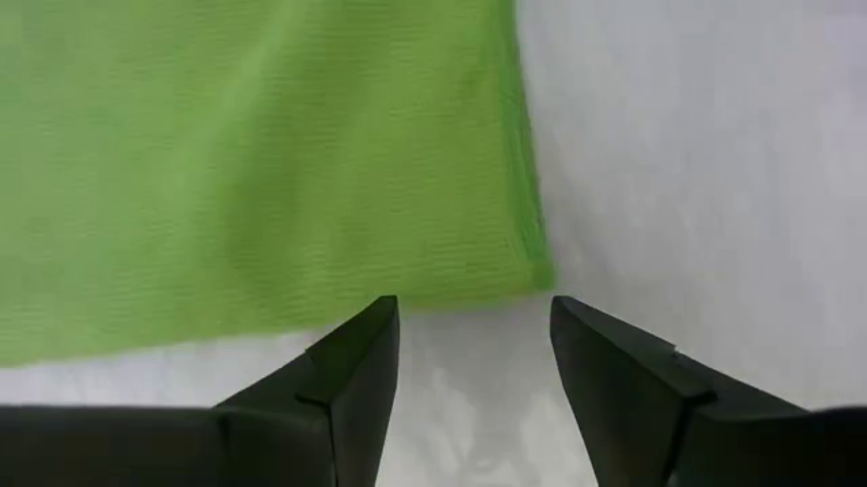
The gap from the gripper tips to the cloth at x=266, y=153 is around 7 cm.
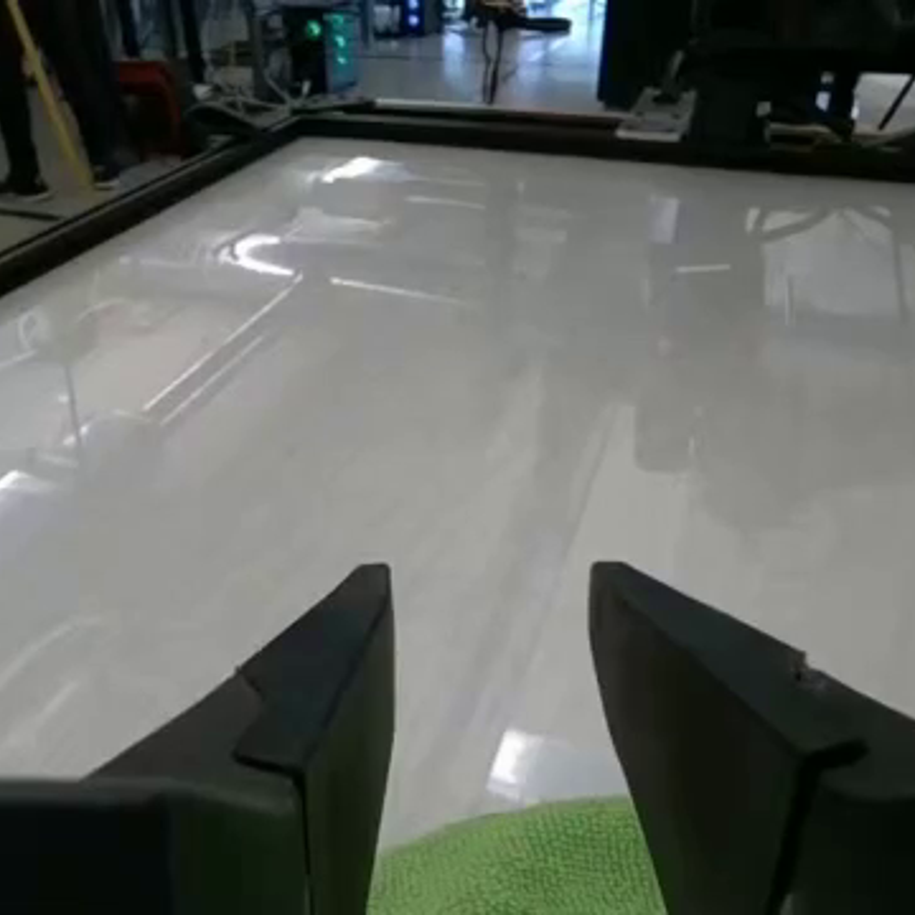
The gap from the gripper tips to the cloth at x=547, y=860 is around 10 cm.
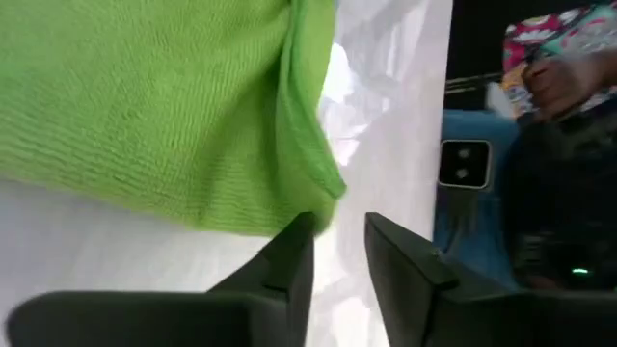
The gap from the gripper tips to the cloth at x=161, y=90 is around 7 cm.
